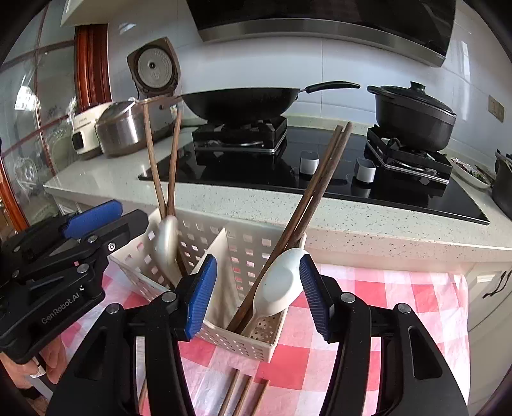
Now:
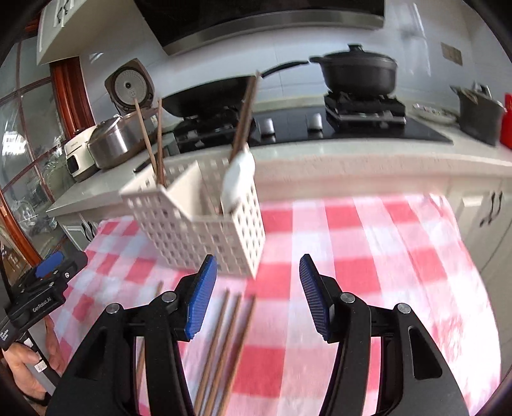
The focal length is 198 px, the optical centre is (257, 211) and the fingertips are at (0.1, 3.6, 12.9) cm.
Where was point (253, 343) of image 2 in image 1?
out of view
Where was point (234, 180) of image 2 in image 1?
[278, 293]
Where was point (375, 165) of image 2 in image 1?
[420, 250]
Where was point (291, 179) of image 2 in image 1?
[330, 249]
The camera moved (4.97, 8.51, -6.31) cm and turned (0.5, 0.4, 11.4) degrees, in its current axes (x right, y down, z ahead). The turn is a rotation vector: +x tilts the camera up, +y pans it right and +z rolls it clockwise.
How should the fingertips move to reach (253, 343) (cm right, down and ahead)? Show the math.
Same point in image 1: out of view, so can't triangulate
Depth by eye ≈ 17.7 cm
Right of the camera ≈ -0.4 cm
Down from the camera ≈ 14.1 cm
From the fingertips = (right, down, depth) - fingertips = (-0.4, 14.1, 17.7) - (0.1, 3.6, 12.9) = (-0.5, 10.5, 4.8) cm
If I closed now, would that point be between the fingertips? no
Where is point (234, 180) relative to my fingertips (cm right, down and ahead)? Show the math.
Same point in image 1: (278, 293)
Lens distortion: small
Corrected for the turn = (278, 293) rotated by (-0.5, -0.4, -11.4) degrees = (293, 289)
Parallax in y = 289 - 180 = 109 px
Pixels from centre = 289 - 211 = 78 px
Depth = (focal length × move down - pixels from centre × move ahead) / parallax = (198 × 8.51 - 78 × (-6.31)) / 109 = (1684.98 - (-492.18)) / 109 = 2177.16 / 109 = 20.0 cm
Right of the camera = (x - centre x) × depth / focal length = (234 - 257) × 20.0 / 198 = -2.3 cm
Down from the camera = (y - centre y) × depth / focal length = (180 - 211) × 20.0 / 198 = -3.1 cm
From the fingertips = (right, down, depth) - fingertips = (-2.3, -3.1, 20.0) - (0.1, 3.6, 12.9) = (-2.4, -6.7, 7.1) cm
If I closed now, would that point be between the fingertips? no
